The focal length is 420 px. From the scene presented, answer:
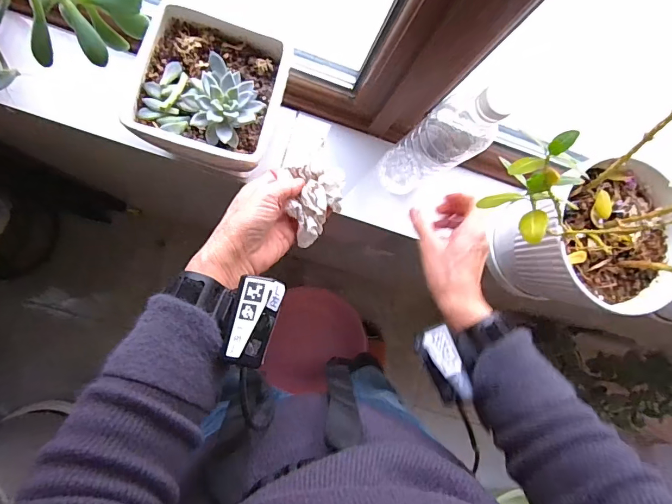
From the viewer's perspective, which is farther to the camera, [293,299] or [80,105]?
[293,299]

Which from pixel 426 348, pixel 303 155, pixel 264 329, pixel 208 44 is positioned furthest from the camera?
pixel 303 155

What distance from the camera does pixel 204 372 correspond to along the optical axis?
30.4cm

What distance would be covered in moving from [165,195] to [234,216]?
998 millimetres

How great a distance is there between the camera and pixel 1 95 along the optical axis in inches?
19.31

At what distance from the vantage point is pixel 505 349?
38.7cm

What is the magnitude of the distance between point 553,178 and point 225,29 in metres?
0.361

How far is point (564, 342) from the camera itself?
1.074 m

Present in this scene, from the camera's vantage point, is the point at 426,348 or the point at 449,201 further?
the point at 449,201

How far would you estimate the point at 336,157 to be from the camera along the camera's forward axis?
23.31 inches

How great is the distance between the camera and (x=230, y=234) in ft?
1.149

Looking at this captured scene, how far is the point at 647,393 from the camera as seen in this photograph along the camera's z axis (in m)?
1.068

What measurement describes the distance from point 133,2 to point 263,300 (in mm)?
307

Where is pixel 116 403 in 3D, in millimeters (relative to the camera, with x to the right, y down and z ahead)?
(-145, 100, 266)

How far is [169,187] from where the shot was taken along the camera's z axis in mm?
1247

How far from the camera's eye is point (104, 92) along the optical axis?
62.8 cm

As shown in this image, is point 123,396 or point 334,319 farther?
point 334,319

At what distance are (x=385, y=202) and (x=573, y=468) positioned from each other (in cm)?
36.4

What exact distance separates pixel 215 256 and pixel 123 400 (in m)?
0.127

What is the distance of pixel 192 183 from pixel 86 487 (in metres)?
1.149

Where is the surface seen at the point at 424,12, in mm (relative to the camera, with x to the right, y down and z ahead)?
(73, -200, 351)

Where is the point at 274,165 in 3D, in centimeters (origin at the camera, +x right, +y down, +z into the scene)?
(-8.4, -11.6, 55.5)

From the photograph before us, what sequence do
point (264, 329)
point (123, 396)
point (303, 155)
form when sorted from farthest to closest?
point (303, 155) > point (264, 329) > point (123, 396)
